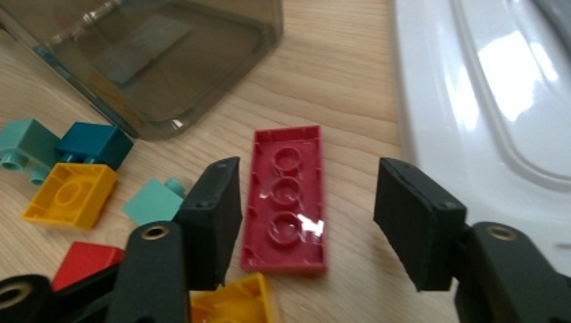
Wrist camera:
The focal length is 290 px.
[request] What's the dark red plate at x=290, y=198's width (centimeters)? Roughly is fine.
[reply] About 3 cm
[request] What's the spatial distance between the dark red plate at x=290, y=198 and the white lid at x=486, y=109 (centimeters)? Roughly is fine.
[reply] About 10 cm
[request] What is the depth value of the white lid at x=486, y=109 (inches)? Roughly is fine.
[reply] About 5 in
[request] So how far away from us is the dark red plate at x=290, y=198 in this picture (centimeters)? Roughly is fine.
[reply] About 12 cm
